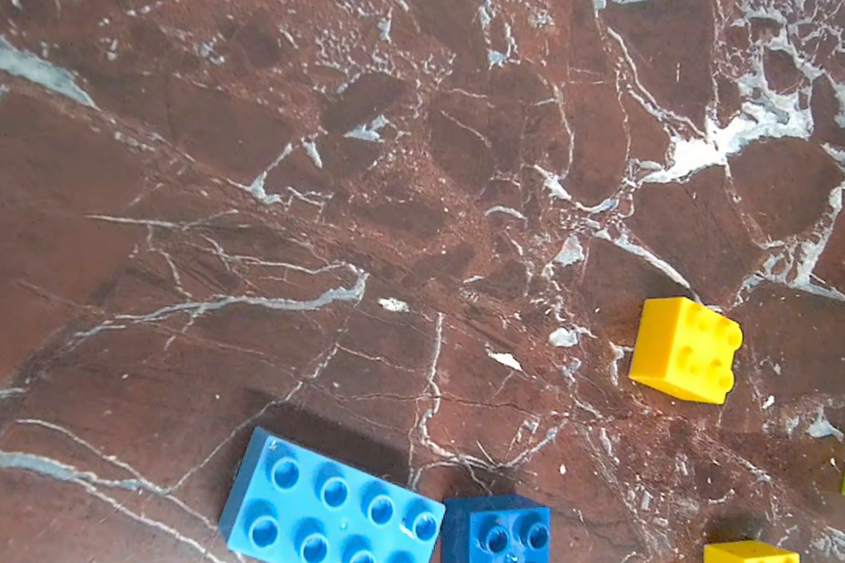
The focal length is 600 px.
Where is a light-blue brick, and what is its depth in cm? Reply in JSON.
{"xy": [310, 516], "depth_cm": 17.6}
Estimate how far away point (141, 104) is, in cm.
18.1
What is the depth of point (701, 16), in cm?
26.3
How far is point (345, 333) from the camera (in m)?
0.202
